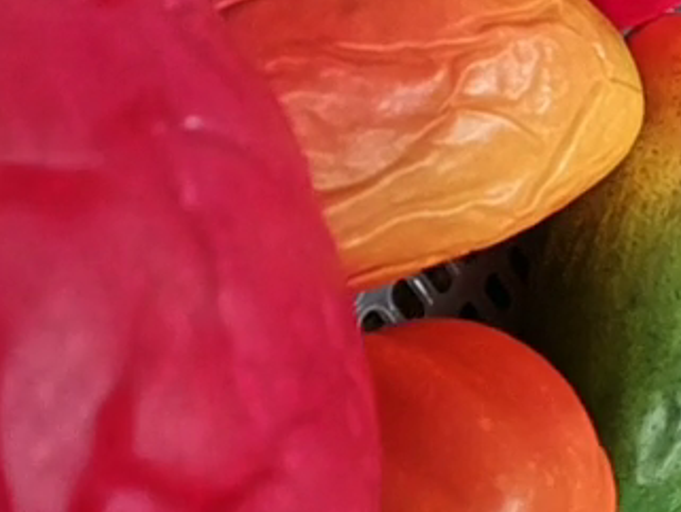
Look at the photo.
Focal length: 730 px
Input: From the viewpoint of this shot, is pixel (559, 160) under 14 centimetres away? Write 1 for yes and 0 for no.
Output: 1
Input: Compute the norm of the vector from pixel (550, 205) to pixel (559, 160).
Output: 0.8 centimetres
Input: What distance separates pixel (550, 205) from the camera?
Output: 10.9 centimetres
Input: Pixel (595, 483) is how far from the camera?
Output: 9.4 centimetres
